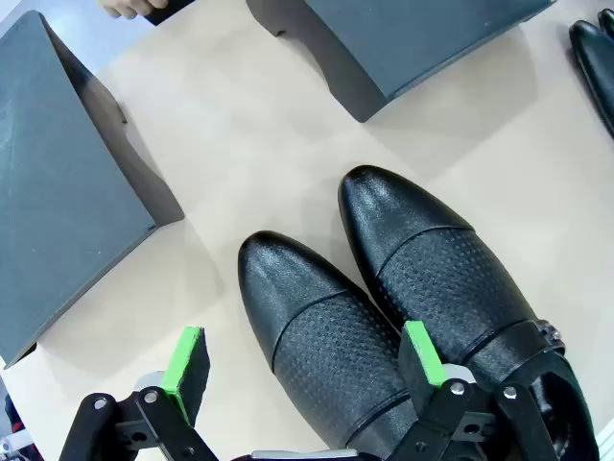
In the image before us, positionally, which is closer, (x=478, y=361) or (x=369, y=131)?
(x=478, y=361)

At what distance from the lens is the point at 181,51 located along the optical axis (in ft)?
0.969

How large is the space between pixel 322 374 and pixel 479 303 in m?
0.098

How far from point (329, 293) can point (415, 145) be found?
138 mm

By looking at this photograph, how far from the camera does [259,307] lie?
22.1cm

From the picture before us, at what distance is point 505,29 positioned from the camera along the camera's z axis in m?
0.202

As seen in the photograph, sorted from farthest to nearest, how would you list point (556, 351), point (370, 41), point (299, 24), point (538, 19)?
point (538, 19)
point (299, 24)
point (370, 41)
point (556, 351)

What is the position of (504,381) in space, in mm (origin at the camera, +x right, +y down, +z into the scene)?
(97, 71, 141)

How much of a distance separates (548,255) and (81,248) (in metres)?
0.354

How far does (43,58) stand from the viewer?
0.190 metres

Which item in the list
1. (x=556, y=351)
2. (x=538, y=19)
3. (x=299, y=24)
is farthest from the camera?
(x=538, y=19)

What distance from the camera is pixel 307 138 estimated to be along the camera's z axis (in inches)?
10.60

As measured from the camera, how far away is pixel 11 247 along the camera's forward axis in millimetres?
200

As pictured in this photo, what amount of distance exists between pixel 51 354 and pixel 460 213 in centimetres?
39.8

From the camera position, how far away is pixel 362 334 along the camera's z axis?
189 mm

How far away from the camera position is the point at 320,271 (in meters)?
0.215

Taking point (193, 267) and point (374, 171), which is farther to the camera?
point (193, 267)

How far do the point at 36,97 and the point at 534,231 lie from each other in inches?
16.05

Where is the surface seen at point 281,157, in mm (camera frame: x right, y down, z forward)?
(-20, -61, 269)

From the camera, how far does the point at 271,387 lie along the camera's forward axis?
9.68 inches

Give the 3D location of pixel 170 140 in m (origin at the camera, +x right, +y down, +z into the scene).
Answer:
(-0.119, -0.083, 0.281)

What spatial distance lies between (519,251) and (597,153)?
0.464 feet

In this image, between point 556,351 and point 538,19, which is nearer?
point 556,351
